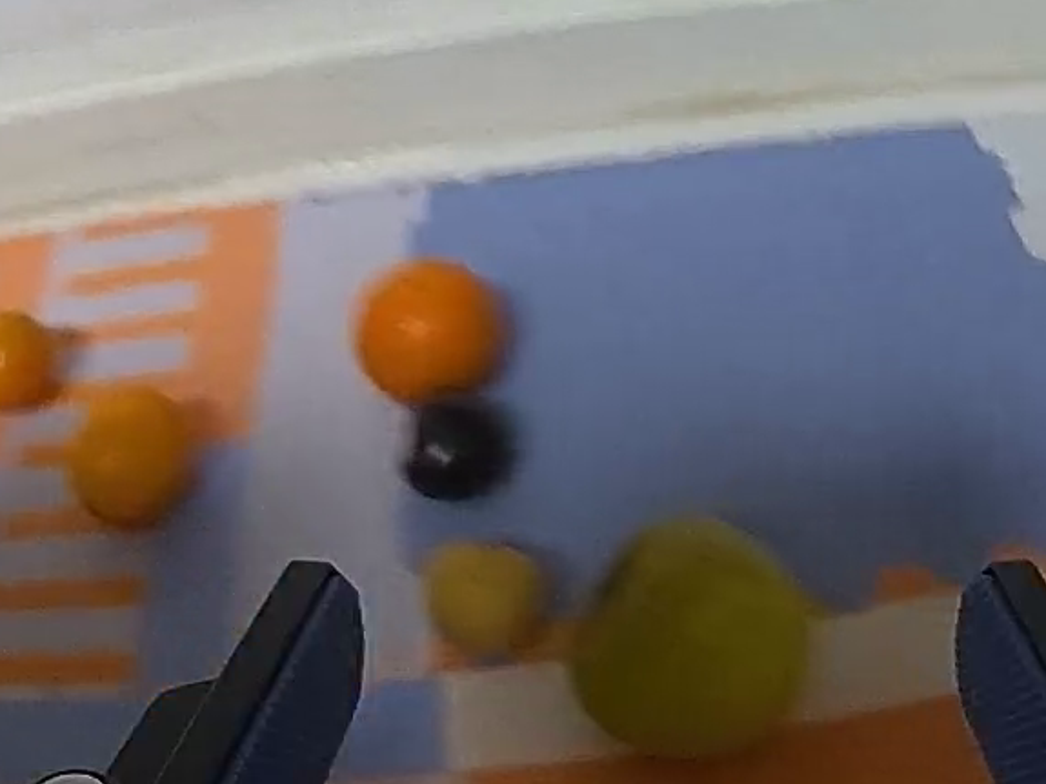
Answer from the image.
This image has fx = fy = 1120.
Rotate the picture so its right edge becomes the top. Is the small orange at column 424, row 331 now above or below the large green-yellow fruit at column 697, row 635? Below.
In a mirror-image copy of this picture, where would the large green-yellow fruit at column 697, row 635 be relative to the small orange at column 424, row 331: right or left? Left.
